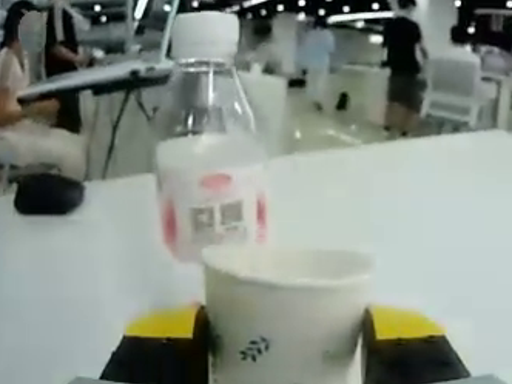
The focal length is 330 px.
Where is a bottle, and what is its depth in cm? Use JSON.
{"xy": [210, 158], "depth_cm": 13.9}
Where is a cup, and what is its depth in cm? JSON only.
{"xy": [282, 307], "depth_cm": 8.2}
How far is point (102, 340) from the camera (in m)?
0.158
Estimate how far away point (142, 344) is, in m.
0.075
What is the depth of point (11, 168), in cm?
109.9
